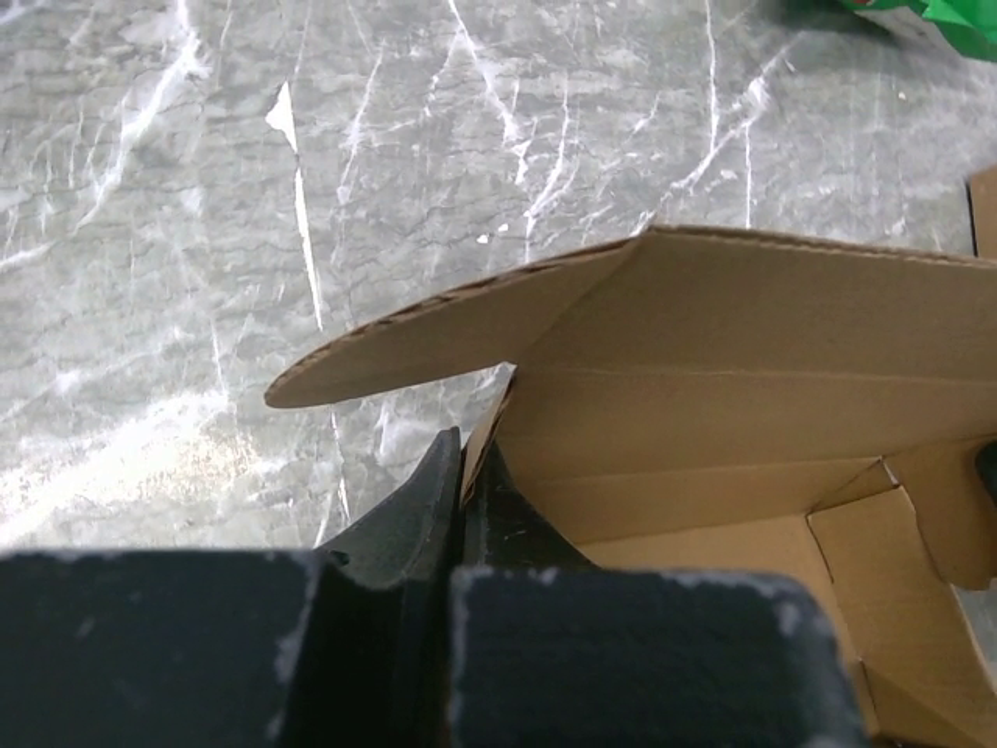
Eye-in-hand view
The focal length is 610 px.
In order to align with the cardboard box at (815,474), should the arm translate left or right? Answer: Right
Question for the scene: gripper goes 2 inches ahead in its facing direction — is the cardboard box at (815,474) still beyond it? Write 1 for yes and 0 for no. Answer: 0
